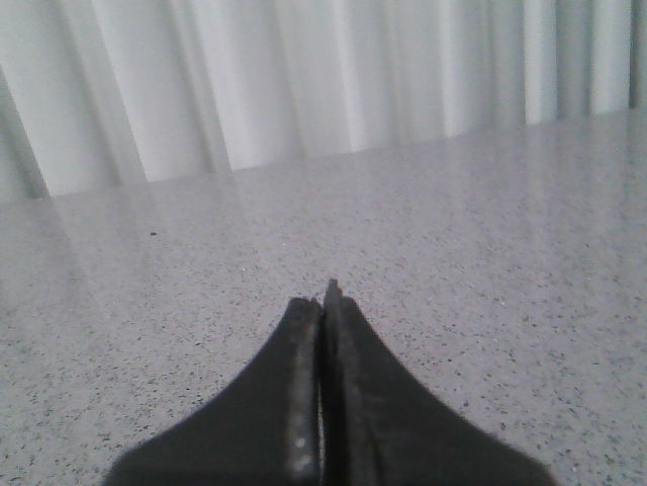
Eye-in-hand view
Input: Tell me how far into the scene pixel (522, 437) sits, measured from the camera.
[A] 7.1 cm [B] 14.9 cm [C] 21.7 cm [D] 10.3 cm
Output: C
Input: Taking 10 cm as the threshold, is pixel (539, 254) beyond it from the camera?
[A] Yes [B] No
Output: A
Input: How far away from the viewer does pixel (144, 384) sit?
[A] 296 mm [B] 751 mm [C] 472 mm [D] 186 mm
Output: A
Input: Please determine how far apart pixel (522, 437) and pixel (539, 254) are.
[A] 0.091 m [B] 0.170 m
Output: B
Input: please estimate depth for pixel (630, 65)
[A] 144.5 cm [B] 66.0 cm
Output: B
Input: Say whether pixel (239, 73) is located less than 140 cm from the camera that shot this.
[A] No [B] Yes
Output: B
